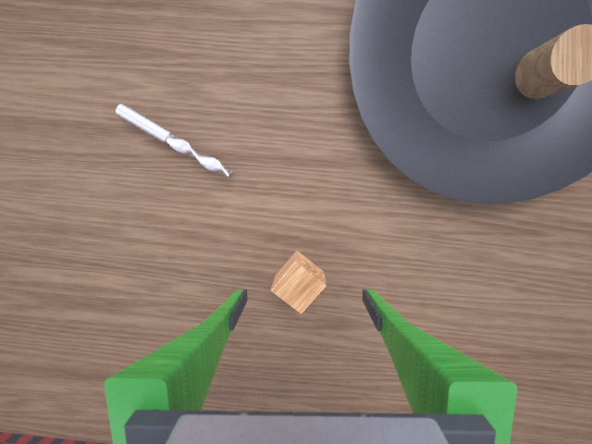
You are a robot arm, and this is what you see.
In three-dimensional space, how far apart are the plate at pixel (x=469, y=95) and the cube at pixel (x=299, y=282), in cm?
About 18.3 cm.
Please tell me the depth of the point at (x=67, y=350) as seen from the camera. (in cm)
About 23.4 cm.
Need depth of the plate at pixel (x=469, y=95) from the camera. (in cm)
About 18.0 cm.
